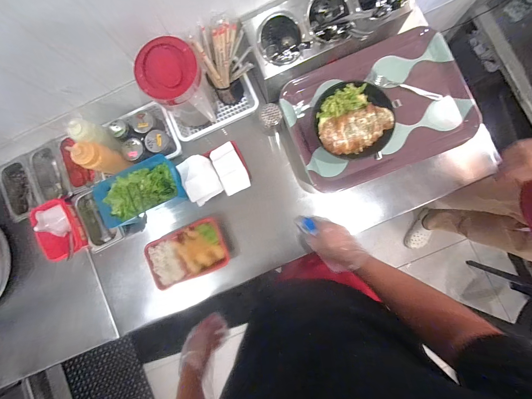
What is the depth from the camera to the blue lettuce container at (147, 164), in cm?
64.9
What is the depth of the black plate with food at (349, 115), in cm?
57.4
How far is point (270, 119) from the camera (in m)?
0.636
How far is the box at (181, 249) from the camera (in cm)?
68.4
